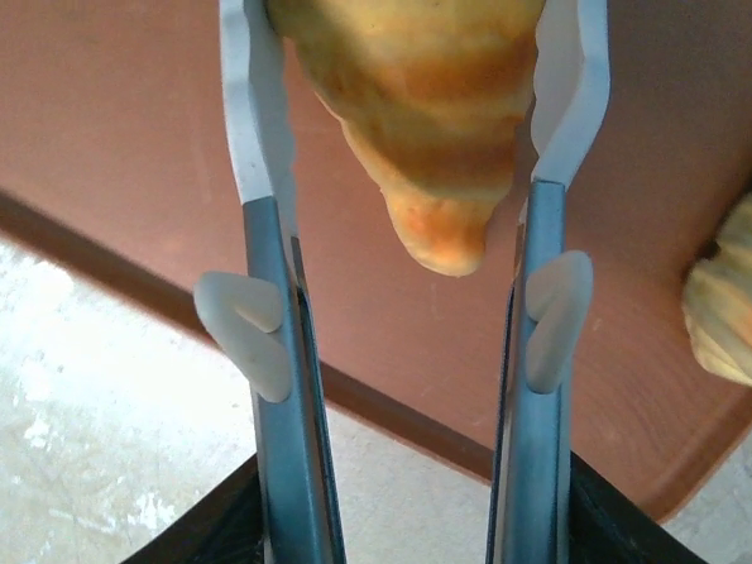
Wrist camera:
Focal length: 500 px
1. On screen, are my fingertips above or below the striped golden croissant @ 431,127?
below
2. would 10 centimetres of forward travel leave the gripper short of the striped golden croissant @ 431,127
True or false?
false
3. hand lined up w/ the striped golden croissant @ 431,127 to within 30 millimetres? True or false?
false
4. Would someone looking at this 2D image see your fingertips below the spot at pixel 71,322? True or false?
true
